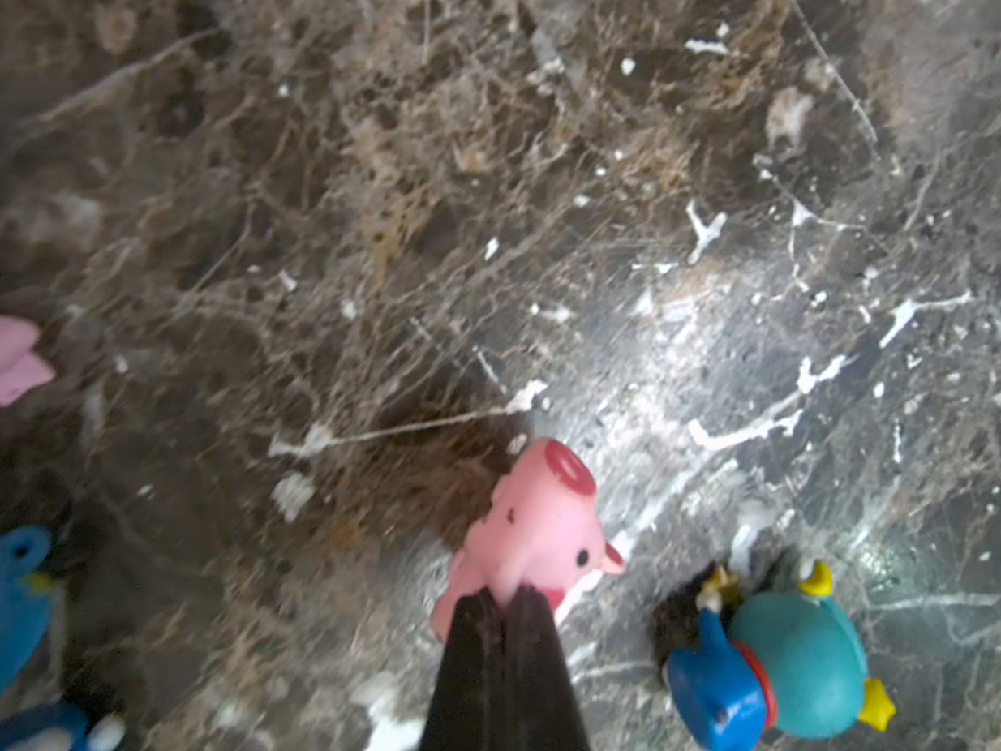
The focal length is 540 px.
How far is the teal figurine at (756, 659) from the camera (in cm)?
12.6
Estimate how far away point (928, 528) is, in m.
0.155
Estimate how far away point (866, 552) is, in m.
0.152
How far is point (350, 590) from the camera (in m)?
0.125
